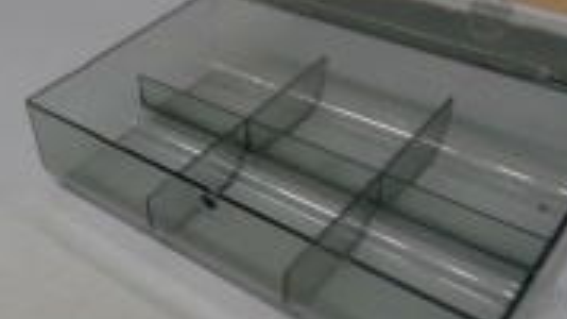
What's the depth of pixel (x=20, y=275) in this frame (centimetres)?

about 24.6 cm

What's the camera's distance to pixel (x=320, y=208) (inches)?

about 11.0 in

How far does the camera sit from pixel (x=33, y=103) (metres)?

about 0.255 m

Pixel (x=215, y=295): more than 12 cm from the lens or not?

yes

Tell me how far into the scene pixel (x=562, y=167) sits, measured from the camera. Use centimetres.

about 29.2 cm

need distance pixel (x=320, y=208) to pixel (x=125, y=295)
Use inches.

about 3.3 in

